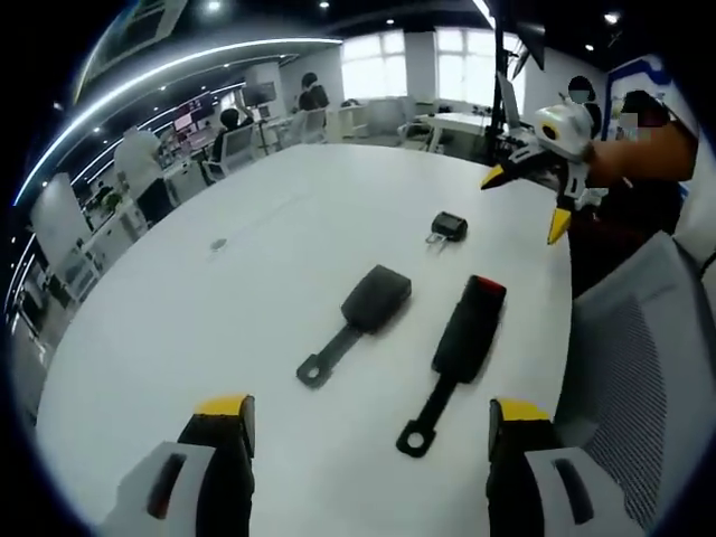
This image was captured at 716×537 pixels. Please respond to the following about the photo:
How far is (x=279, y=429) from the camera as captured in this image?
180 mm

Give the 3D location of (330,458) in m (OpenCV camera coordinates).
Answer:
(-0.032, 0.149, 0.161)

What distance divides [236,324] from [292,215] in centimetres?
25.2

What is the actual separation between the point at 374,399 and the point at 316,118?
252.7 cm

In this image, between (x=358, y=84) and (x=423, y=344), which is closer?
(x=423, y=344)

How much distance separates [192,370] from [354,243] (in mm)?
289

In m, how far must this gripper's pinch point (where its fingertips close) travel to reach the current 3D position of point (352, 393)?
0.101

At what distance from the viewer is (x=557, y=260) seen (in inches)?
12.01

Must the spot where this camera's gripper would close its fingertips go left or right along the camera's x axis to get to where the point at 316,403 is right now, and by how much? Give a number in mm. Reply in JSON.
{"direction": "left", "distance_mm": 52}

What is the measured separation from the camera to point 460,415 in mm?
180

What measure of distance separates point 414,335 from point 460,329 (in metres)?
0.052

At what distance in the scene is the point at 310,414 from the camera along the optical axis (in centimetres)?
19.1

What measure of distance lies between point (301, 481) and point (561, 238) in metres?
0.542

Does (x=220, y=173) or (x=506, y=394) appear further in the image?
(x=220, y=173)

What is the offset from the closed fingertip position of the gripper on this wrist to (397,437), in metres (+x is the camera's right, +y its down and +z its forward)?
(0.022, 0.074, 0.057)

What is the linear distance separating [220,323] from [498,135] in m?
1.013

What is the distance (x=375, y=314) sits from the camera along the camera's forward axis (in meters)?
0.242

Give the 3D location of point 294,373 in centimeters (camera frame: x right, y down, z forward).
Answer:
(-7.5, 9.0, 22.1)

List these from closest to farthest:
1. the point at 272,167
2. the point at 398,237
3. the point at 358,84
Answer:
the point at 398,237 → the point at 272,167 → the point at 358,84

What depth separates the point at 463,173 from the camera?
1.780 feet

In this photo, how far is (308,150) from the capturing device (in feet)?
2.612

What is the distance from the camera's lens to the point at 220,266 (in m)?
0.348

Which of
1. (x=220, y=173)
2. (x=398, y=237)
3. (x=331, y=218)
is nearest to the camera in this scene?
(x=398, y=237)

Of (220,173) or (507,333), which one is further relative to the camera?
(220,173)

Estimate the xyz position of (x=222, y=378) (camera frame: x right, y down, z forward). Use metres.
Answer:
(-0.162, 0.105, 0.212)

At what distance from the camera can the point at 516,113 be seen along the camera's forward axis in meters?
0.648

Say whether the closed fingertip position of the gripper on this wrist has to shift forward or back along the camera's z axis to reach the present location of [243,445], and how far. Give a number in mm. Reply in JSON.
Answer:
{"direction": "back", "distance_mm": 56}
